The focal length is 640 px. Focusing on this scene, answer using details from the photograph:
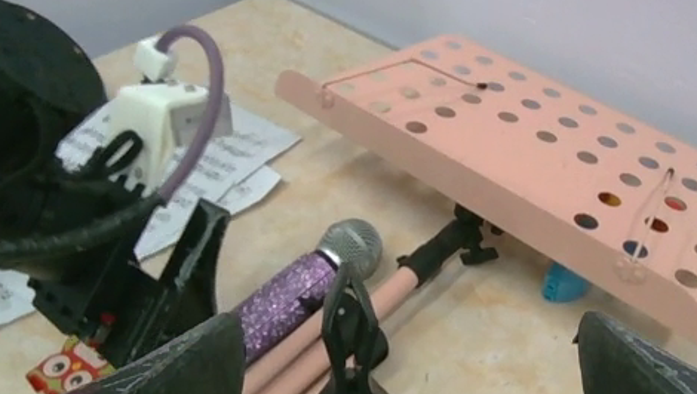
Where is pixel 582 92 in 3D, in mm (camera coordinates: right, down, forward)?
(259, -116, 691)

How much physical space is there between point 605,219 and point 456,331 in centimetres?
14.8

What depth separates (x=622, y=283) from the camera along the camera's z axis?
1.346 feet

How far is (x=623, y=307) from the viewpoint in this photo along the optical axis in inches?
20.10

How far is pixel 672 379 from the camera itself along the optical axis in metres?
0.094

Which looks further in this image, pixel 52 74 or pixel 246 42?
pixel 246 42

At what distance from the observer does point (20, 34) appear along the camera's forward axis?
285 millimetres

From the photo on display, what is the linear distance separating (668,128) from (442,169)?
303 mm

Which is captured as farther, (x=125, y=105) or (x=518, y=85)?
(x=518, y=85)

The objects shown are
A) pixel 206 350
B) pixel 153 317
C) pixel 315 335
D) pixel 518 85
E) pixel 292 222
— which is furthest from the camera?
pixel 518 85

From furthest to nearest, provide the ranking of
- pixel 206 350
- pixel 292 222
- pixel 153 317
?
pixel 292 222 → pixel 153 317 → pixel 206 350

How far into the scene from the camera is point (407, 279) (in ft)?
1.607

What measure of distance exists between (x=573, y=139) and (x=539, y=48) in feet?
0.548

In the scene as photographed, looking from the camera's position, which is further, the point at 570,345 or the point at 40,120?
the point at 570,345

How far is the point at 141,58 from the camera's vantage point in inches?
15.23

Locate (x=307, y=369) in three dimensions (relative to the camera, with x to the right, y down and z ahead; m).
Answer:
(-0.027, 0.117, 0.433)

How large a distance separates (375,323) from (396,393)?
0.877 feet

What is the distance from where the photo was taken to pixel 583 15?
647mm

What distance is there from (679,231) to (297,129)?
40.0 centimetres

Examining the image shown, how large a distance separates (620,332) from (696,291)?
1.213 feet

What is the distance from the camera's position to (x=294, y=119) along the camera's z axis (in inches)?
28.33

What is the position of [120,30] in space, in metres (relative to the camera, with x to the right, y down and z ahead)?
(-0.295, -0.218, 0.899)

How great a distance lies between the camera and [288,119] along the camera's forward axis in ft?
2.362
